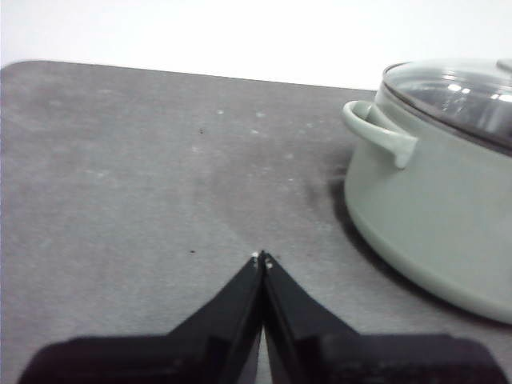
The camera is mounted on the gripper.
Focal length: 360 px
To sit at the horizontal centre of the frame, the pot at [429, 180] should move left.
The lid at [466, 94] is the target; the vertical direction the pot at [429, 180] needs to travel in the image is up.
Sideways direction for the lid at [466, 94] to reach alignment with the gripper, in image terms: left.
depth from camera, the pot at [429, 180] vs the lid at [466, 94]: closer
